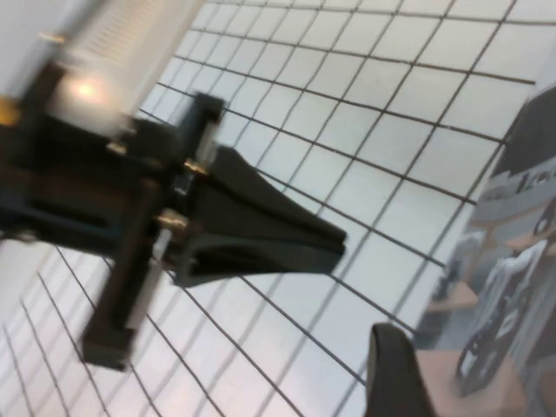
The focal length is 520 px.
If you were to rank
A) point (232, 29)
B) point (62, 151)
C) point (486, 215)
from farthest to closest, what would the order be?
1. point (232, 29)
2. point (486, 215)
3. point (62, 151)

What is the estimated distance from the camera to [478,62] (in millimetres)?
350

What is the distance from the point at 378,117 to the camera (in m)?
0.39

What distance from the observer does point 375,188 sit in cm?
35.5

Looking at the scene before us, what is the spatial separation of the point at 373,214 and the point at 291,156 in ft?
0.36

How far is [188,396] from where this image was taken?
1.289 ft

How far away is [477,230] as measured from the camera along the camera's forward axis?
0.30m

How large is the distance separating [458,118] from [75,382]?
0.41 metres

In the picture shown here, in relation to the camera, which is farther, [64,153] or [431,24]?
[431,24]

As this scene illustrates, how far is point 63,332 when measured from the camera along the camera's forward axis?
551mm

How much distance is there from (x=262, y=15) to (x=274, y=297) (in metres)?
0.34

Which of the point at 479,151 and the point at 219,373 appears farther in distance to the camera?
the point at 219,373

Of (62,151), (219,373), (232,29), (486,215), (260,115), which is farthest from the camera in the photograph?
(232,29)

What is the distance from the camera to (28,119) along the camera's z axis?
20.7 cm

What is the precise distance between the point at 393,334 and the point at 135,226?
129 millimetres

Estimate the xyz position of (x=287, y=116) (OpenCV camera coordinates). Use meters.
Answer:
(0.014, -0.087, 0.461)

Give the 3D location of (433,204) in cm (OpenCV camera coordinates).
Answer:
(10.1, -0.7, 32.5)

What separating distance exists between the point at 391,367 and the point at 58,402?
489 mm

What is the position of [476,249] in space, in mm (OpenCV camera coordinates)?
(113, 19, 290)

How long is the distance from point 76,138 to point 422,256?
20.5 cm

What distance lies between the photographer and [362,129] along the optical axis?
15.35 inches

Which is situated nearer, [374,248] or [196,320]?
[374,248]

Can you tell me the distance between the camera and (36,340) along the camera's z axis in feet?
1.91
